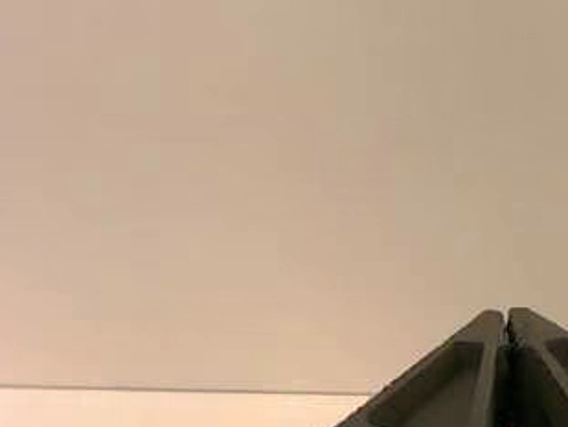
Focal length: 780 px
quick q: the surface at (302, 0) under 0.2 m from the cam?
=> No
quick q: the surface at (521, 13) under 0.4 m from the cam?
=> No
quick q: the surface at (72, 45) under 0.3 m from the cam?
=> No
quick q: the surface at (293, 284) under 0.4 m from the cam?
=> No
quick q: the surface at (256, 356) under 2 m from the cam?
=> Yes
quick q: the surface at (103, 276) under 0.3 m from the cam?
=> No
